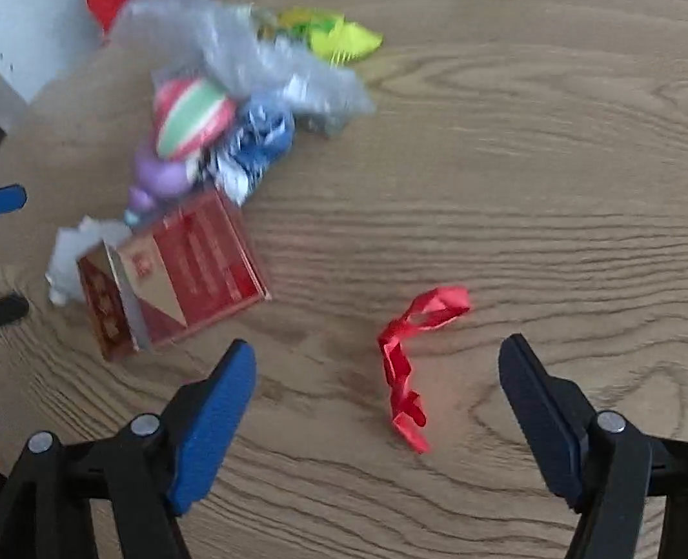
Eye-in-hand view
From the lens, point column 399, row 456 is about 15 cm away.
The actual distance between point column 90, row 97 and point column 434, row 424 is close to 50 cm.
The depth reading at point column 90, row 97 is 37 cm.
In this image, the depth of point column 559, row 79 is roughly 19 cm.
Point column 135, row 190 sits 18 cm from the camera.
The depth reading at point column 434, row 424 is 15 cm.
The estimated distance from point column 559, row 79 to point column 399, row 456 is 22 cm.
